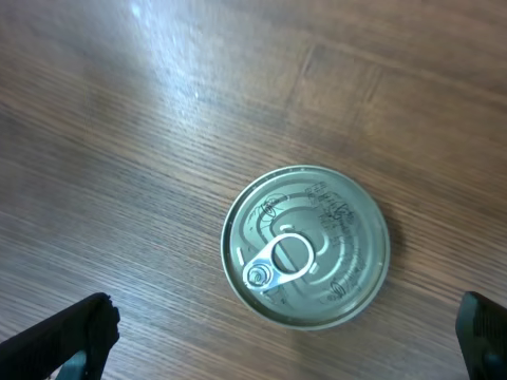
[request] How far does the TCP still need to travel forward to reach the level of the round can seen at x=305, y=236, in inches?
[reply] 2.4
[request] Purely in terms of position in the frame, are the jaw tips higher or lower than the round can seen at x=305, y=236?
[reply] lower
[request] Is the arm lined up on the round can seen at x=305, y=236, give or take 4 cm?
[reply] yes
